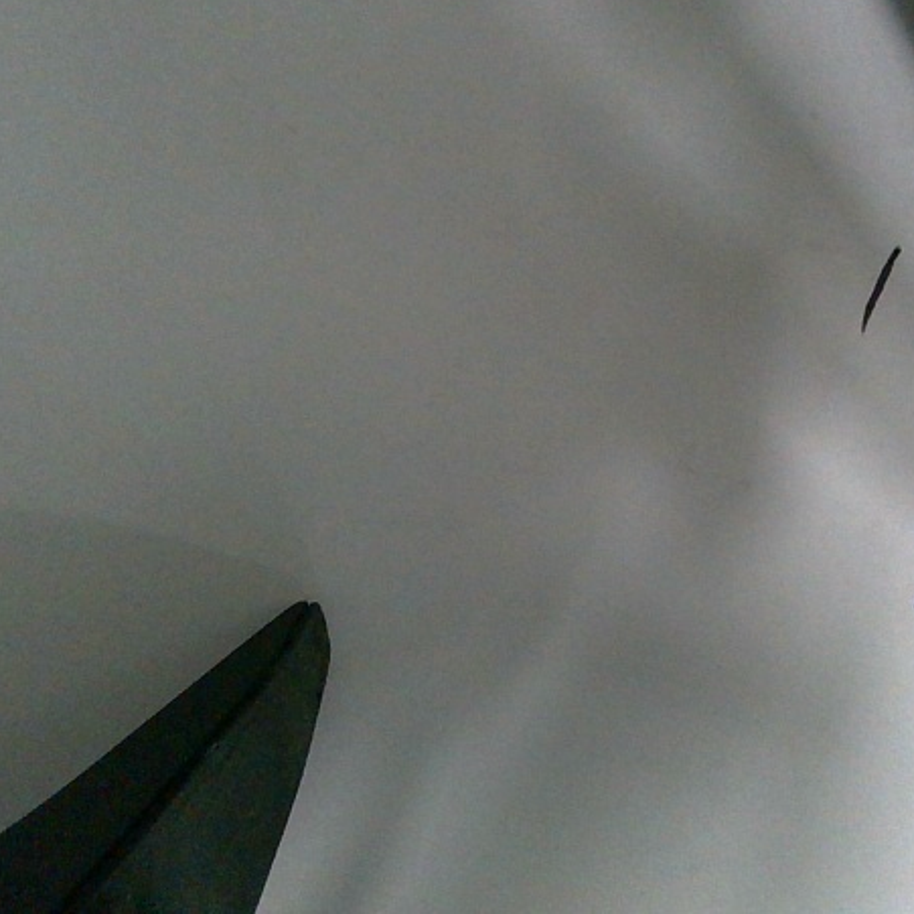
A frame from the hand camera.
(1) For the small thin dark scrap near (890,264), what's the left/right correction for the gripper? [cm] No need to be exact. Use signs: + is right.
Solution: 7
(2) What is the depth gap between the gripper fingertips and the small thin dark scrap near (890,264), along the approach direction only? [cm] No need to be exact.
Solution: 10
